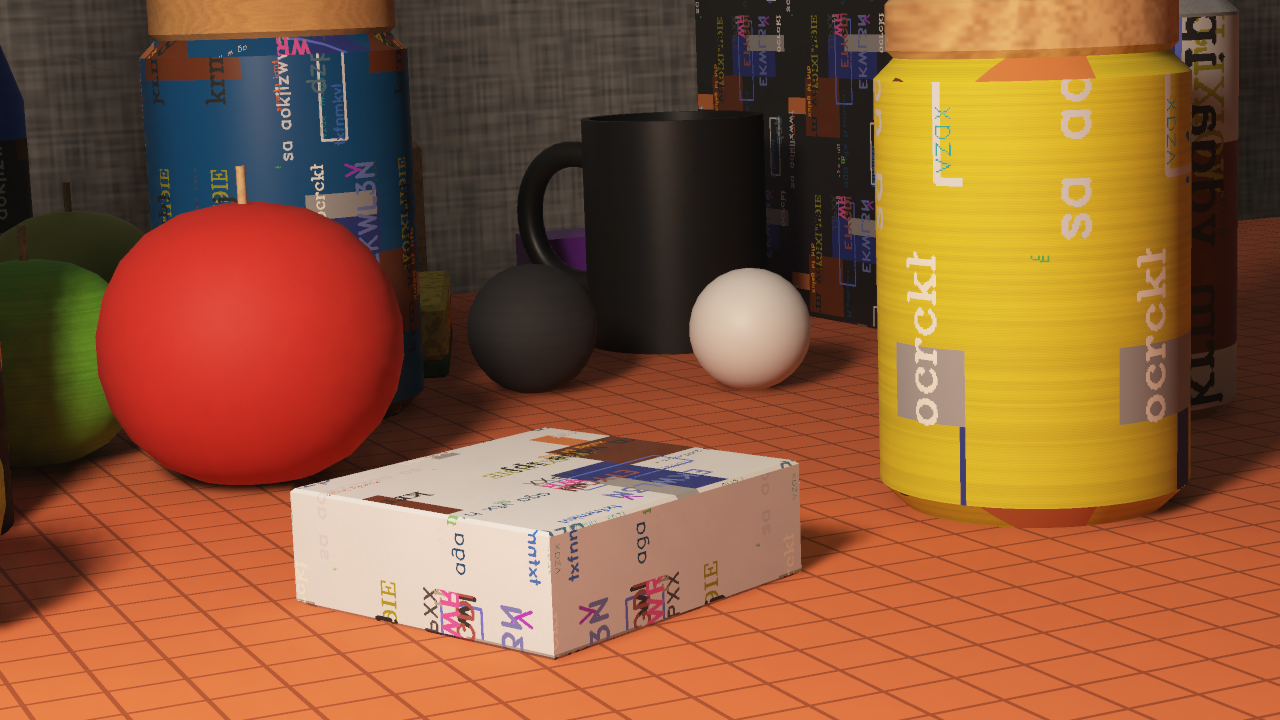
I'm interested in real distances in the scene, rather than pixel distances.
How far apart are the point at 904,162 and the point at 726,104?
0.404 meters

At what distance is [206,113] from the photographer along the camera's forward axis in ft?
2.201

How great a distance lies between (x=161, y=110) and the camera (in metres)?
0.681

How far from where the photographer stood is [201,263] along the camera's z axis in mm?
580

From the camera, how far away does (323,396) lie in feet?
1.920

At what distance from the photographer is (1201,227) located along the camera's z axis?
0.646m

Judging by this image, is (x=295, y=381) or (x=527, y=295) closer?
(x=295, y=381)

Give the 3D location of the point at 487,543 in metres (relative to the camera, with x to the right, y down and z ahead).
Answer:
(-0.030, 0.037, 0.448)

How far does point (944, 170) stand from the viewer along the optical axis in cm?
52.5

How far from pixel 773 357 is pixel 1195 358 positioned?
135 millimetres

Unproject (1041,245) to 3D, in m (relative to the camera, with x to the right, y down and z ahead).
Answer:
(0.093, -0.026, 0.518)

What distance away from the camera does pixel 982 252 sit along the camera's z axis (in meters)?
0.523

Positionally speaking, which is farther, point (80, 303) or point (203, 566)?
point (80, 303)

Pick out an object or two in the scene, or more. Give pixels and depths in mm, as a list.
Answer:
- ball [532,328]: 719 mm
- box [546,538]: 437 mm

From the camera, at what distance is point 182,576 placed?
518 millimetres

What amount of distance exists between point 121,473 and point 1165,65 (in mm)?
309

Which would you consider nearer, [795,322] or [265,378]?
[265,378]

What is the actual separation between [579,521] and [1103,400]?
14.6cm
